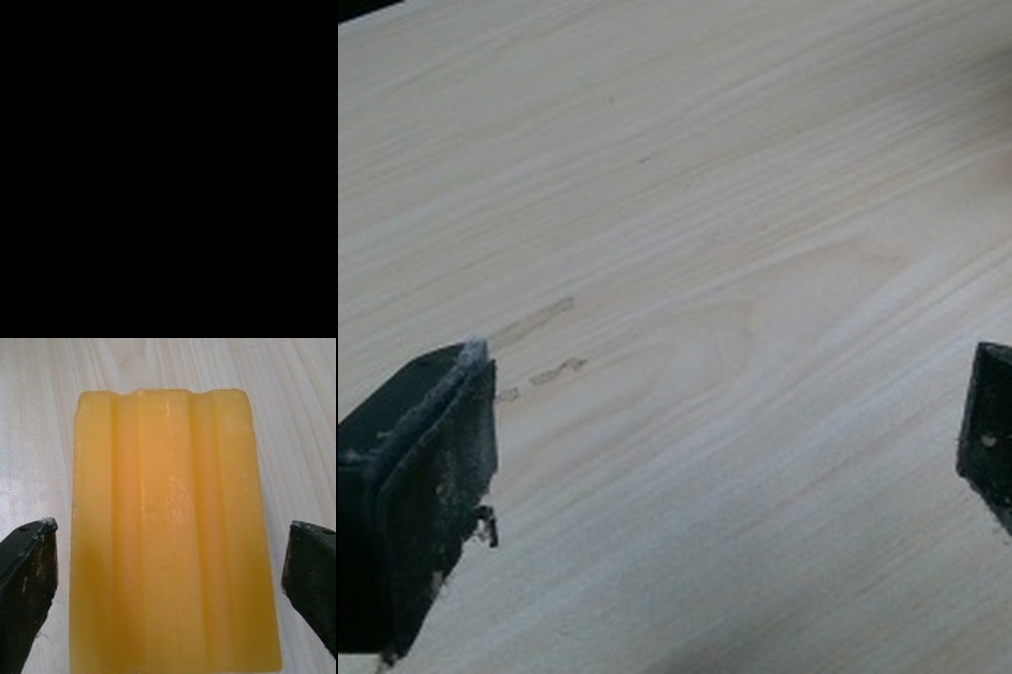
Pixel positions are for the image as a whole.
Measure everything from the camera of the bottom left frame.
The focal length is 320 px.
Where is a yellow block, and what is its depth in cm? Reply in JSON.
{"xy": [174, 530], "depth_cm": 11.3}
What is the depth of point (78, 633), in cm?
10.7
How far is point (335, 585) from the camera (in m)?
0.076
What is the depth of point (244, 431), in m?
0.124
